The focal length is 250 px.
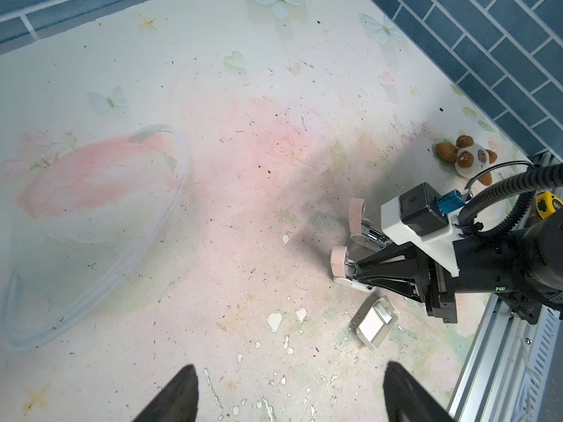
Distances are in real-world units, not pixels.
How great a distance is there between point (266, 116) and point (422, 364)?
0.405m

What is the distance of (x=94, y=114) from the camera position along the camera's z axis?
33.7 centimetres

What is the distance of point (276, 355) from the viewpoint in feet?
0.939

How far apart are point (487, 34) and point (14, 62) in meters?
0.811

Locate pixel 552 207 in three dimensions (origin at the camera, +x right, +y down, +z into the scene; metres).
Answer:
(0.523, -0.006, 0.469)

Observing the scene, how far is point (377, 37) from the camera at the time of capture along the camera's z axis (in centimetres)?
55.1

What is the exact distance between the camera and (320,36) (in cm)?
50.3

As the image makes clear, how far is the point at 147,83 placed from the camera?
373 mm

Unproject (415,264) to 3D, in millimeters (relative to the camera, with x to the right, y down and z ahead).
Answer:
(136, 52, 248)

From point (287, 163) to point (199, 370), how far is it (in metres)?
0.275

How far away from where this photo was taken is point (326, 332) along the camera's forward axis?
0.309 meters

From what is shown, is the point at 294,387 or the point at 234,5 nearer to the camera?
the point at 294,387

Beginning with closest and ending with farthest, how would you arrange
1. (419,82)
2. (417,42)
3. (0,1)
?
1. (0,1)
2. (419,82)
3. (417,42)

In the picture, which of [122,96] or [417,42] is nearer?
[122,96]

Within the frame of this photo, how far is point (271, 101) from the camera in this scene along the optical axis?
417mm

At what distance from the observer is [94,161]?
31.6 centimetres

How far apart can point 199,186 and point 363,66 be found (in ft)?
1.300

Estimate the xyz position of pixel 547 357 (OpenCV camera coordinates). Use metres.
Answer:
(0.433, 0.220, 0.377)

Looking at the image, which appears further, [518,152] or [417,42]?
[417,42]

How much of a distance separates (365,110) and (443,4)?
0.331 meters

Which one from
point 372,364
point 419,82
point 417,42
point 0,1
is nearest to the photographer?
point 372,364

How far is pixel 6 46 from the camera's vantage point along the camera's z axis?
34.7 centimetres

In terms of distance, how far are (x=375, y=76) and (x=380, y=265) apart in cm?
38.7
